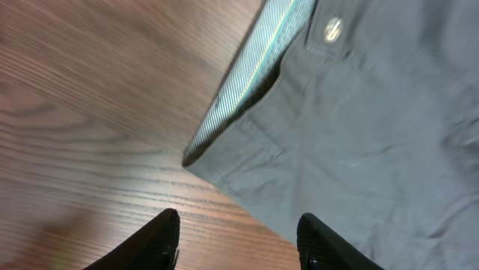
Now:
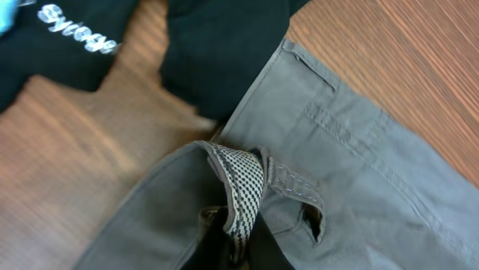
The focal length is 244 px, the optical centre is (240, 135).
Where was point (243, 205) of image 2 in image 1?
moved
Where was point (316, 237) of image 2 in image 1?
out of view
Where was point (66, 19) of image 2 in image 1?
out of view
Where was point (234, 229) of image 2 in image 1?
moved
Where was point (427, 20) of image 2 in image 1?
out of view
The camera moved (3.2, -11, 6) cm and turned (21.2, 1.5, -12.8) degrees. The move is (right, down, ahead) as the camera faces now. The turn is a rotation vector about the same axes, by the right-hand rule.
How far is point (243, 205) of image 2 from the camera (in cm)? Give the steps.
Same point in image 1: it moved, so can't triangulate
Depth by eye ≈ 8.2 cm
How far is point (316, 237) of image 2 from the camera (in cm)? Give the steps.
Same point in image 1: out of view, so can't triangulate
Depth by eye ≈ 17.7 cm
